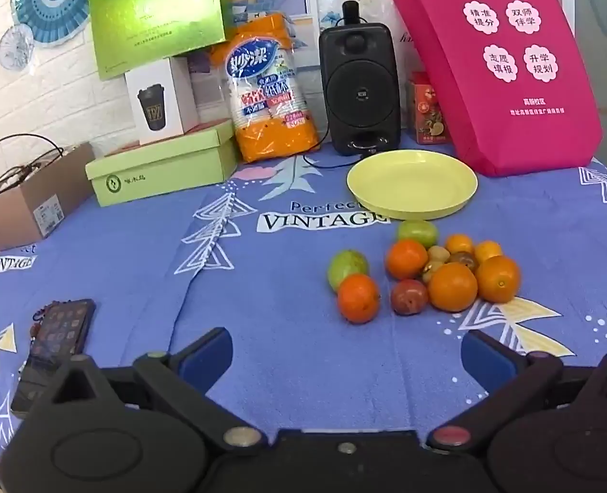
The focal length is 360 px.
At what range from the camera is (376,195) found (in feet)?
1.578

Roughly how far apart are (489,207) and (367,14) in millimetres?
448

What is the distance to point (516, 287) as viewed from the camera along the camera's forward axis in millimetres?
269

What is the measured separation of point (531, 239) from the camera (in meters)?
0.353

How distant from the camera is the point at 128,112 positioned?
69.1 cm

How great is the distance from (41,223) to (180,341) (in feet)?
1.591

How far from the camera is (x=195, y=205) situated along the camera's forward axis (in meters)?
0.545

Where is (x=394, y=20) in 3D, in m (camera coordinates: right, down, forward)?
(0.166, -0.444, 0.582)

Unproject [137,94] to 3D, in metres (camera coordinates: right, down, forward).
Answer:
(-0.312, -0.275, 0.565)

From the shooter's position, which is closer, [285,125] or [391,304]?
[391,304]

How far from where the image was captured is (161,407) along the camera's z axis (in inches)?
3.04

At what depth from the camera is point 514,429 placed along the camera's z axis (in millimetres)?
54

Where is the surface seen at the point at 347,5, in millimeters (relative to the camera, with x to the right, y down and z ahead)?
(63, -409, 503)

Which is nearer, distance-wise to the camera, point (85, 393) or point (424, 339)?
point (85, 393)

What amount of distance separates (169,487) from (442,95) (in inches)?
23.34

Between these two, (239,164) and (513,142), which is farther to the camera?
(239,164)

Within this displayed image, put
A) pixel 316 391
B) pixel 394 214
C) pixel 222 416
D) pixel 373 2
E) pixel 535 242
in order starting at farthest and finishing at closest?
pixel 373 2
pixel 394 214
pixel 535 242
pixel 316 391
pixel 222 416

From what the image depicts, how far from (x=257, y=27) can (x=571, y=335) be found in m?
0.685

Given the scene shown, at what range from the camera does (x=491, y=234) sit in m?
0.376

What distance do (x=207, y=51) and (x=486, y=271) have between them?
0.635m

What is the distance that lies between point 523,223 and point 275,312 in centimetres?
31.4

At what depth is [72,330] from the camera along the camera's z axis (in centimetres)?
33.2

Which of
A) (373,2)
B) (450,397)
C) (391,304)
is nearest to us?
(450,397)
